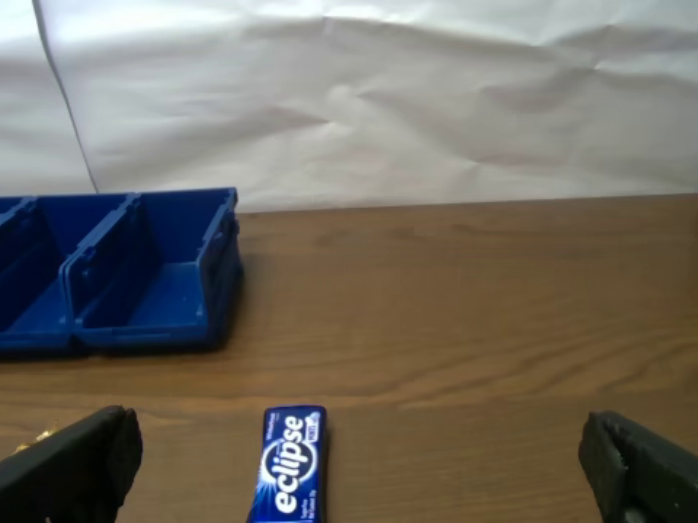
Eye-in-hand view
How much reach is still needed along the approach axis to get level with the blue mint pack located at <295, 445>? 0.116 meters
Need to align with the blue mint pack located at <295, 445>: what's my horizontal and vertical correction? 0.042 meters to the left, 0.145 meters down
